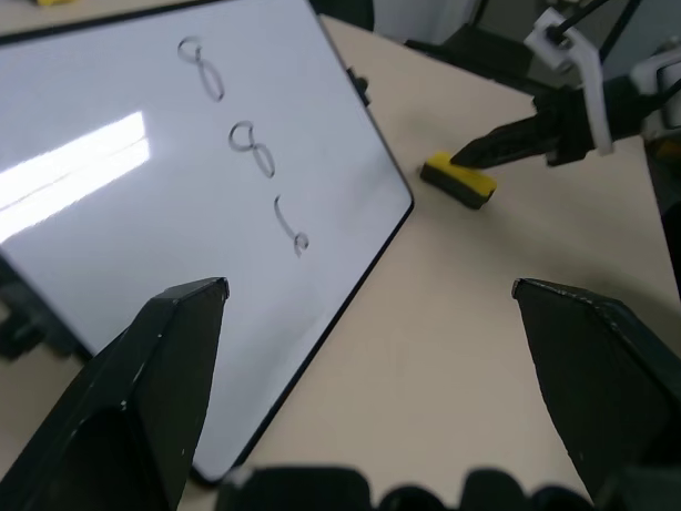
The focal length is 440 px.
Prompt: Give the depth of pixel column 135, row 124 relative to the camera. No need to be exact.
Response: approx. 19 cm

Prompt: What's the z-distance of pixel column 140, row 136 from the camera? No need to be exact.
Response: approx. 19 cm

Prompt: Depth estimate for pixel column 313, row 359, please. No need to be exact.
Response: approx. 25 cm

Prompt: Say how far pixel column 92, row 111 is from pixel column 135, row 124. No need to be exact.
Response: approx. 2 cm

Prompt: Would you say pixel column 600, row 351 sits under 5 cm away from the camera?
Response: no

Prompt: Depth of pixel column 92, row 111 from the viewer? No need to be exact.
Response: approx. 18 cm

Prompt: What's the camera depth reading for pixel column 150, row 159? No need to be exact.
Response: approx. 20 cm

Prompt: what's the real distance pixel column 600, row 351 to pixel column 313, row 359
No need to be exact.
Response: approx. 19 cm

